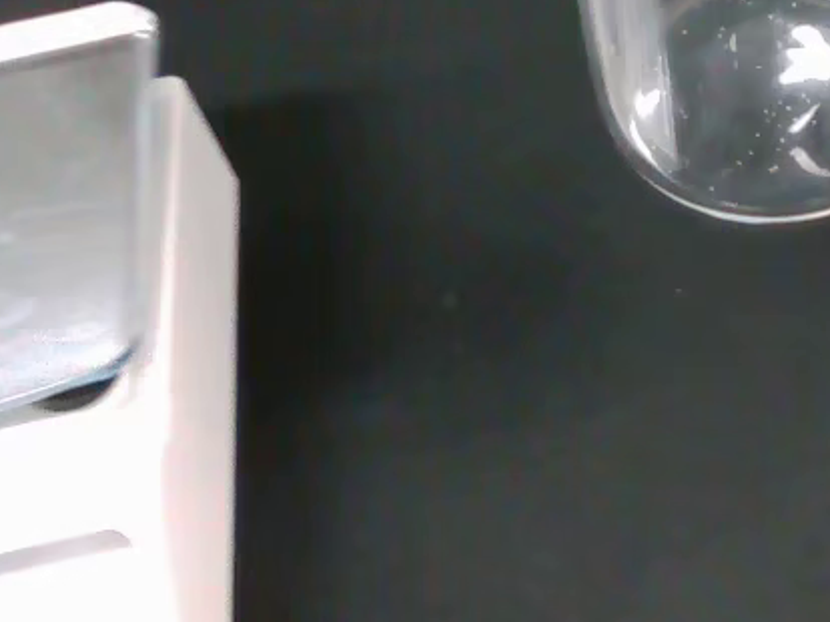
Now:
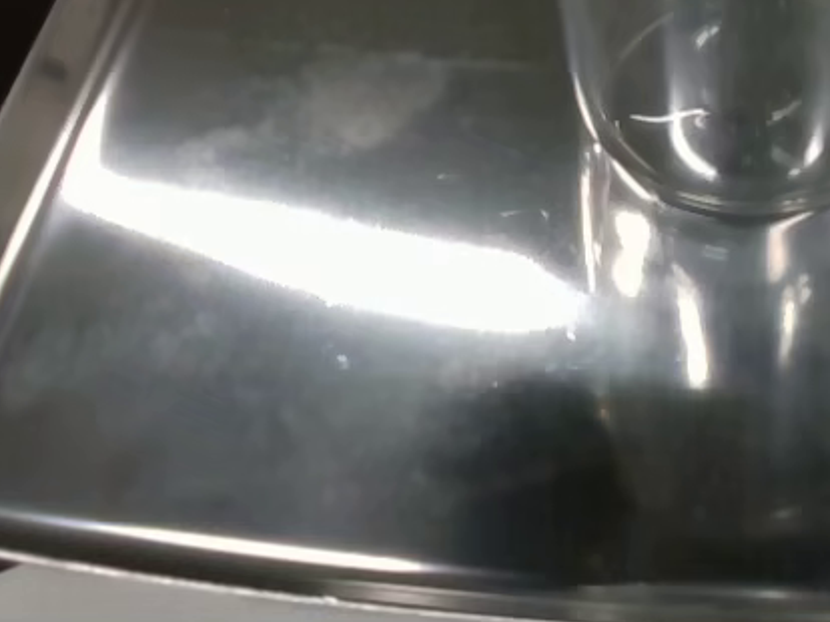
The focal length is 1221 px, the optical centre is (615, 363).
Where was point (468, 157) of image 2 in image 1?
out of view
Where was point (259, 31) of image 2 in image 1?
out of view
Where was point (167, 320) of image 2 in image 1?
out of view
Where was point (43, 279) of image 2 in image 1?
out of view
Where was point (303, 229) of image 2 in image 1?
out of view
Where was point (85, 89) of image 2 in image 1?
out of view
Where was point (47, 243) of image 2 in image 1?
out of view
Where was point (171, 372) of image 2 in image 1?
out of view
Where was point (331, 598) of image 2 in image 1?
out of view
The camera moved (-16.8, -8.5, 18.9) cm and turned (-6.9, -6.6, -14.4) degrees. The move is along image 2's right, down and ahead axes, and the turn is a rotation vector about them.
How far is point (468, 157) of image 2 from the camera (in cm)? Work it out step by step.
Match in image 1: out of view, so can't triangulate
Estimated depth ≈ 16.9 cm
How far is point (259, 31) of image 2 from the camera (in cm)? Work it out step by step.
Match in image 1: out of view, so can't triangulate
Estimated depth ≈ 18.5 cm
